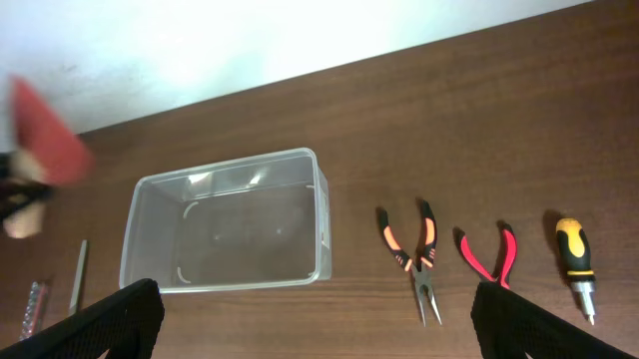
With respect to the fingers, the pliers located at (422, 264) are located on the right.
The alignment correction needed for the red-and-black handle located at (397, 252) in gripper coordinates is 0.11 metres to the right and 0.21 metres down.
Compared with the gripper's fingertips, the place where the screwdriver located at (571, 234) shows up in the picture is higher.
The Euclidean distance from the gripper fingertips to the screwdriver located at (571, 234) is 0.42 metres.
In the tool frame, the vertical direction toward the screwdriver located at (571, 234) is down.
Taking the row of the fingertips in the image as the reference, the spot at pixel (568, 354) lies below it.
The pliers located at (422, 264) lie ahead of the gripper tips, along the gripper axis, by 0.28 metres.
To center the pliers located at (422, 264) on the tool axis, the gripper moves 0.14 metres to the right and 0.22 metres down.
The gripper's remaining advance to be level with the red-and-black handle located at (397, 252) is 0.30 metres.
